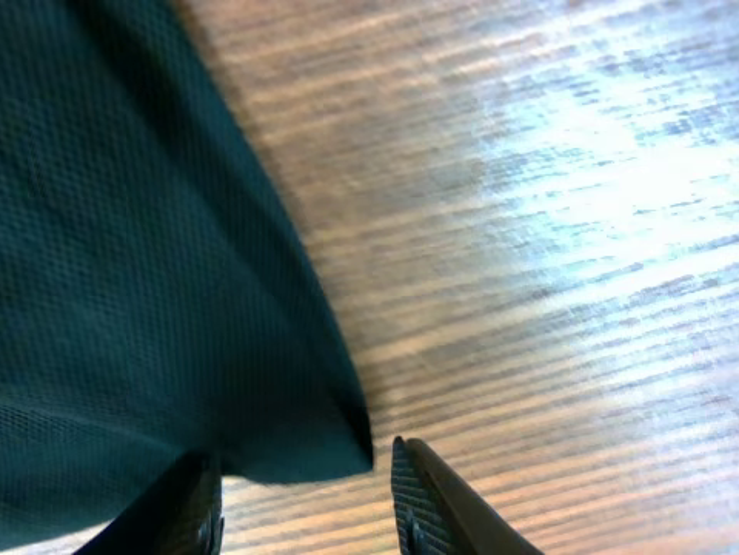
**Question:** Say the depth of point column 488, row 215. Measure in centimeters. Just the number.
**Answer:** 7.6

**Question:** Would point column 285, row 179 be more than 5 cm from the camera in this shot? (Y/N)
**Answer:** Y.

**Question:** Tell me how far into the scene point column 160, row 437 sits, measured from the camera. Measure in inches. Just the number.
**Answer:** 3.3

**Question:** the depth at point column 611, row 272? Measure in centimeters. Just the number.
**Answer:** 8.7

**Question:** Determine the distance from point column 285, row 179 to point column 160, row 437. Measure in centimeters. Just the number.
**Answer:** 5.2

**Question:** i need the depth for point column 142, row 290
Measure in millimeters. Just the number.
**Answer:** 67

